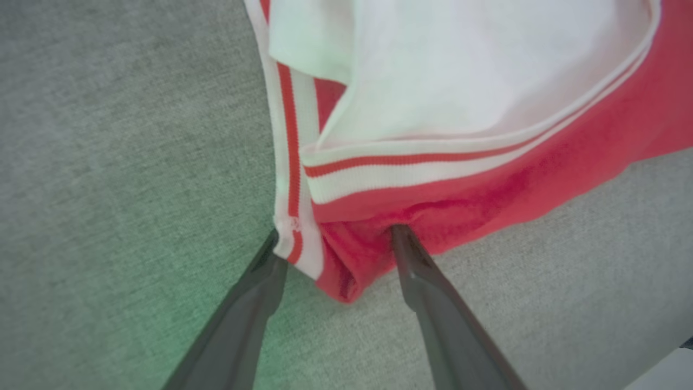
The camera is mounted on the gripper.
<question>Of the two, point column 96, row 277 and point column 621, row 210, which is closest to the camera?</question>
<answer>point column 96, row 277</answer>
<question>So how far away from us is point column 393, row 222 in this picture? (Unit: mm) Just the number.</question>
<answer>96</answer>
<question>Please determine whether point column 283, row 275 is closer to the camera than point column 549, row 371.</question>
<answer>Yes.</answer>
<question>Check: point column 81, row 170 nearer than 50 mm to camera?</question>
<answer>No.</answer>
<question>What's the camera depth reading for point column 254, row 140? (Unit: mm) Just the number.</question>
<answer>89</answer>
